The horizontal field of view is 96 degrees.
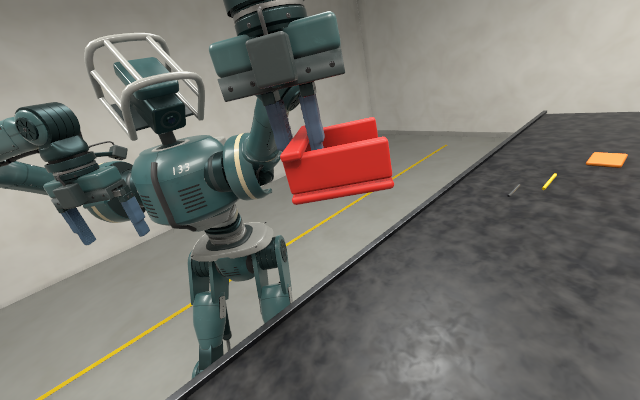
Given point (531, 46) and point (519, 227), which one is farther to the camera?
point (531, 46)

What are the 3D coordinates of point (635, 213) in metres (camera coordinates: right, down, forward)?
(0.813, 0.035, 0.747)

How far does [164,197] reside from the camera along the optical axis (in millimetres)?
737

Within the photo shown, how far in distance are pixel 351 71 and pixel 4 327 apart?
199.46 inches

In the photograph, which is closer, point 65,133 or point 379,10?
point 65,133

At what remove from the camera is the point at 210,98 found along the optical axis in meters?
3.476

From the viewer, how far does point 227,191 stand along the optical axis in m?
0.799

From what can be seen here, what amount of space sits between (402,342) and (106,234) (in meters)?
3.494

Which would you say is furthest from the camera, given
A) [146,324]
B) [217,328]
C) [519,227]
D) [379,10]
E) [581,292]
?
[379,10]

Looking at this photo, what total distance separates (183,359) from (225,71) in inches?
76.11

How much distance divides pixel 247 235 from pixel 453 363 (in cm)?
73.1

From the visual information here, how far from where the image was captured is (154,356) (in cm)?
177.3

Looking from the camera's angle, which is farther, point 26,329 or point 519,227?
point 26,329

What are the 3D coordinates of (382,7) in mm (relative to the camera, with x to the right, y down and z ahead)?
(930, -2865, 4316)

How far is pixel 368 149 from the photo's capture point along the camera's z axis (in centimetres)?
23.6

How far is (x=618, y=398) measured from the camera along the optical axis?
1.355 feet

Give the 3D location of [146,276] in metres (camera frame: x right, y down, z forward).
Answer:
(-1.575, 0.694, 2.632)

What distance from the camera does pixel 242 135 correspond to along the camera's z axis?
0.745 m

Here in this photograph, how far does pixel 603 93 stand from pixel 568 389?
3.820 metres

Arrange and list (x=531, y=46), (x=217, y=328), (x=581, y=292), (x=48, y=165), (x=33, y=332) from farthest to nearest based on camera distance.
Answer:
(x=531, y=46) → (x=33, y=332) → (x=217, y=328) → (x=581, y=292) → (x=48, y=165)

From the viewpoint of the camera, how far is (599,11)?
2.746 metres

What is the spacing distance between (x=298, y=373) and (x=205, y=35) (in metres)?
3.753

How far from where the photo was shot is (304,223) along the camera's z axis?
288.7 cm
